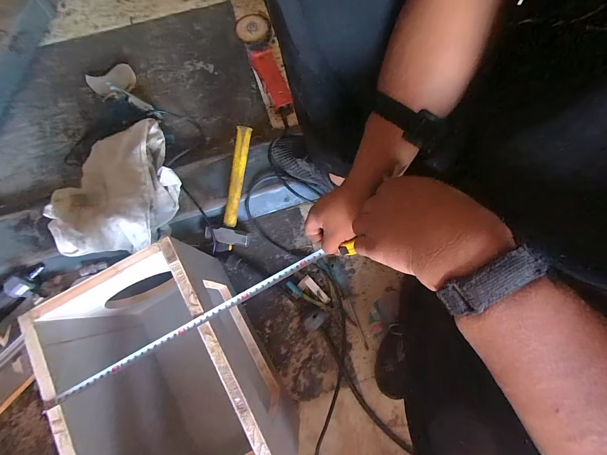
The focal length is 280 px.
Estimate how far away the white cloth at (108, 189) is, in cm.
62.4
